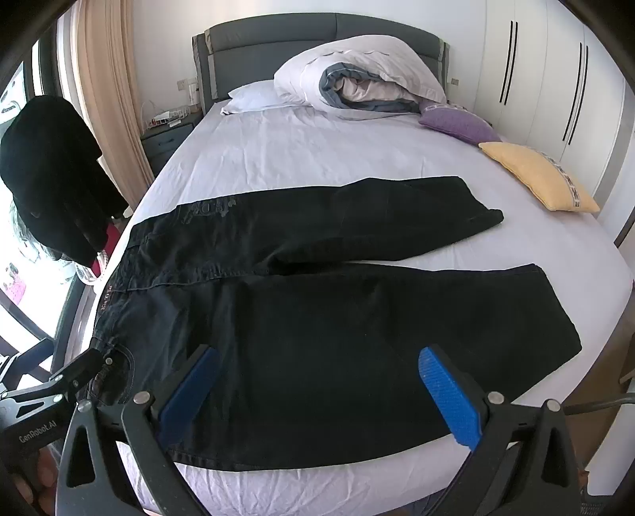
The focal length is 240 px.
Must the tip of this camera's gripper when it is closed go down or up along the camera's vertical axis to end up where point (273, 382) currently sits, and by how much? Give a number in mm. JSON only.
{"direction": "down", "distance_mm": 83}

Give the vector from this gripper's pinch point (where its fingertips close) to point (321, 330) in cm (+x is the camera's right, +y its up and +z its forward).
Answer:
(0.4, -3.1, 16.2)

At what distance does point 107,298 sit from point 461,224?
0.69 metres

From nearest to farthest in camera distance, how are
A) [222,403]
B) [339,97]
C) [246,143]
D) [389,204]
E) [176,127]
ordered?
[222,403] < [389,204] < [246,143] < [339,97] < [176,127]

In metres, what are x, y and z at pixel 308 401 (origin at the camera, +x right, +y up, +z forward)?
(-0.010, -0.136, 0.239)

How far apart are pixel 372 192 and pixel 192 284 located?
1.248ft

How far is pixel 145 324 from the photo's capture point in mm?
294

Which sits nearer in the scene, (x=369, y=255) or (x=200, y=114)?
(x=369, y=255)

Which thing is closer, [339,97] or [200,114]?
[339,97]

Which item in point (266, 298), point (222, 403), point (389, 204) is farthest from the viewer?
point (389, 204)

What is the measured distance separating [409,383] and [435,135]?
0.95m

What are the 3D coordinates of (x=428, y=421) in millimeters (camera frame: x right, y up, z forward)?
(124, -164, 216)

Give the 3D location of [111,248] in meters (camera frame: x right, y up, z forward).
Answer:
(-1.282, 0.165, 1.110)

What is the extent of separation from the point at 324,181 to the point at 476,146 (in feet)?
2.56

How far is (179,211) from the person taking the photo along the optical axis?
17.91 inches

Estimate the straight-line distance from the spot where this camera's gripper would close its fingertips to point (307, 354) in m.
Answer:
0.15

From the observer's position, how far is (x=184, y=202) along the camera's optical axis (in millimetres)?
479

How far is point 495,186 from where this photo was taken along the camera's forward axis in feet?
1.82

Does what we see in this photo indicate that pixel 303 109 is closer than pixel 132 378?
No

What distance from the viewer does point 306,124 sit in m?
0.79

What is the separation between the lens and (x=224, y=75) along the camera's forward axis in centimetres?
123.4

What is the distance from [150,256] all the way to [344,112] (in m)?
0.90

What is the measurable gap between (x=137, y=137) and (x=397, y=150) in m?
1.76

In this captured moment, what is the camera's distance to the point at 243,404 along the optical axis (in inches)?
9.24

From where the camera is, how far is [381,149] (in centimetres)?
63.8

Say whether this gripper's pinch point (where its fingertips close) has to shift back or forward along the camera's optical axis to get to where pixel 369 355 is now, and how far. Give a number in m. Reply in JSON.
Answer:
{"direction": "forward", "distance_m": 0.141}

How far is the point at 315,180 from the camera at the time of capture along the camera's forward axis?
512 mm
